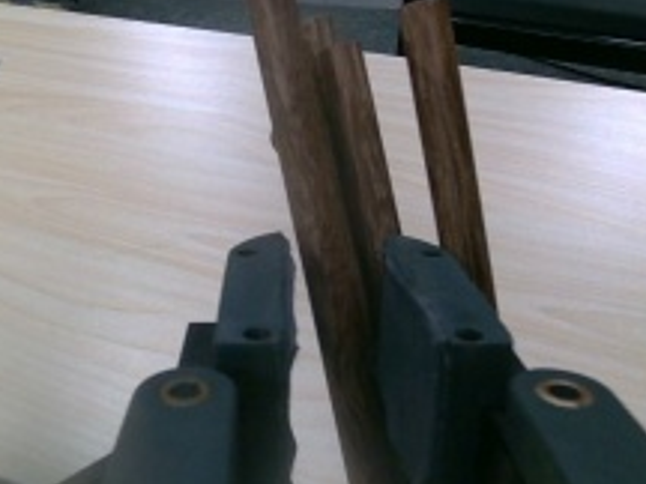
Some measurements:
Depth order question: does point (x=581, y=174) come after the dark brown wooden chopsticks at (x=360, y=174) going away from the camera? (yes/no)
Yes.

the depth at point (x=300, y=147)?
It's 9.4 centimetres away.

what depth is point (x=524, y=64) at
About 145.9 centimetres.

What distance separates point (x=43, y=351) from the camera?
The depth is 30.0 centimetres.

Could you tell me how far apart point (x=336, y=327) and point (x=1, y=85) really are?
42.4 centimetres or so.

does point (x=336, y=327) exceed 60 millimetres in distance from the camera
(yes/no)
Yes.

